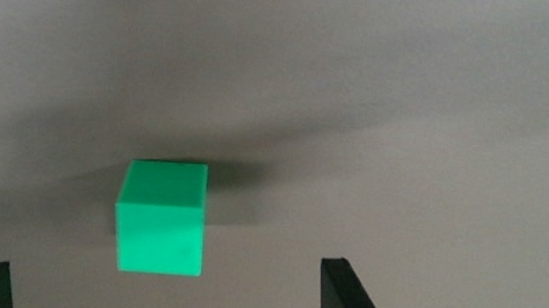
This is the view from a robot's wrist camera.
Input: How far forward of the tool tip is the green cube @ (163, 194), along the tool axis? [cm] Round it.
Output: Still 6cm.
